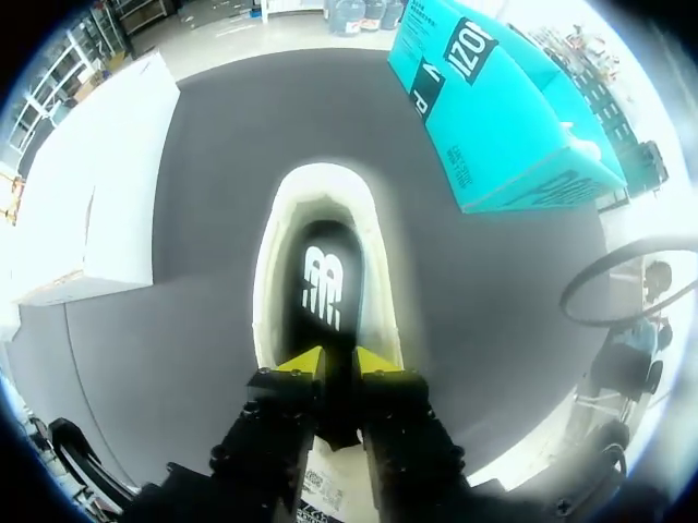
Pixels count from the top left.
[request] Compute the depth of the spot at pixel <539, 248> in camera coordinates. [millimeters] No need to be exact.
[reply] about 248 mm
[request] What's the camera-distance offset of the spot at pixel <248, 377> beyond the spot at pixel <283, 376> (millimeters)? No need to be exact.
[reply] about 103 mm
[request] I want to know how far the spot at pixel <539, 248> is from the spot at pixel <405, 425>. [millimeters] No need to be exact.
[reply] about 338 mm
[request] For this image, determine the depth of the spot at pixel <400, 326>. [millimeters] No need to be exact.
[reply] about 208 mm
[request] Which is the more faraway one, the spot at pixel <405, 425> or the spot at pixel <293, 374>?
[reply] the spot at pixel <293, 374>
